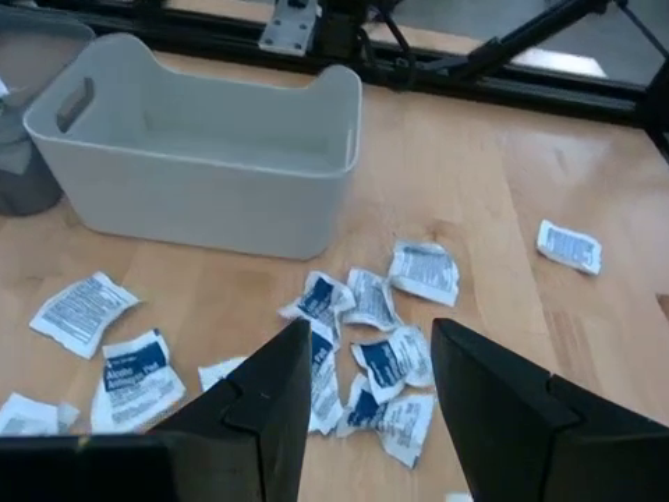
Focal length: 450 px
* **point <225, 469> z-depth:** 5 cm
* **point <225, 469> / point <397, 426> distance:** 20 cm
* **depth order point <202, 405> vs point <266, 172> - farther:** point <266, 172>
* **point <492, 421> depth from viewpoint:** 7 cm
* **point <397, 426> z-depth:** 23 cm
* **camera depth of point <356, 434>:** 24 cm
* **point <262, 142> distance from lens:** 38 cm
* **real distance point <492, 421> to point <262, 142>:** 34 cm
